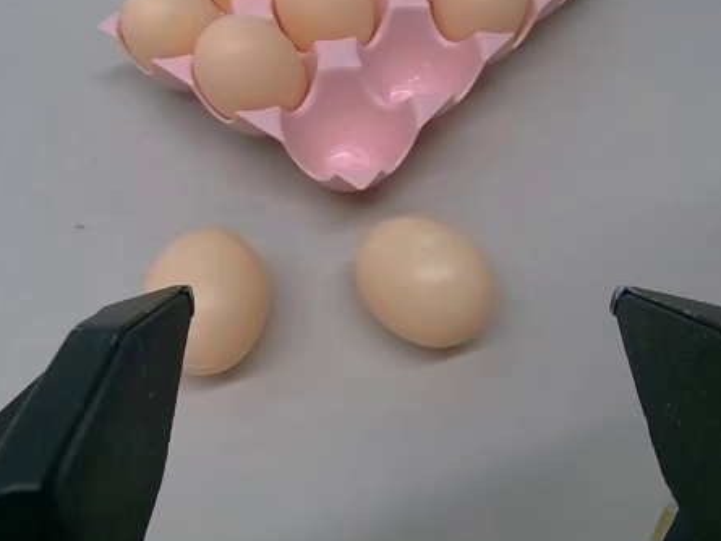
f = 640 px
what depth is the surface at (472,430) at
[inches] 8 in
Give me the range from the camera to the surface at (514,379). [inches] 8 in
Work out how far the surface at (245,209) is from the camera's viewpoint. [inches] 9 in
